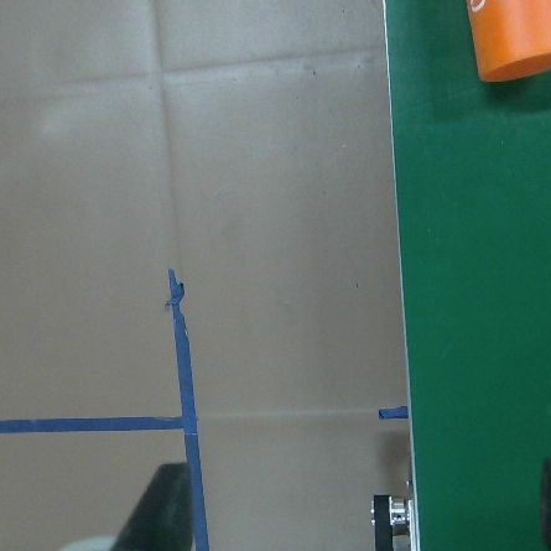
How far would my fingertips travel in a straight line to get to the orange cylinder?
221 mm
